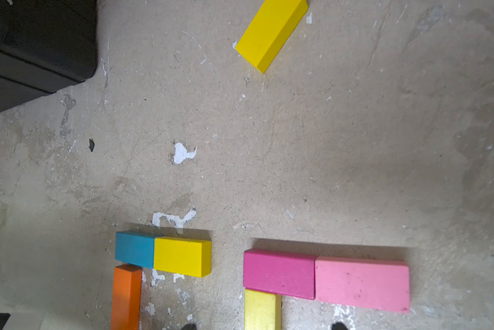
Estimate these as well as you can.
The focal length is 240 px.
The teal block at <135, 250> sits 25.7 centimetres from the camera.
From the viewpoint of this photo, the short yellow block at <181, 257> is 23.0 centimetres away.
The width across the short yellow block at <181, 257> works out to 3.2 centimetres.
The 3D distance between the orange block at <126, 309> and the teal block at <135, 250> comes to 6.2 centimetres.
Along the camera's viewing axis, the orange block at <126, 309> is 26.1 centimetres out.
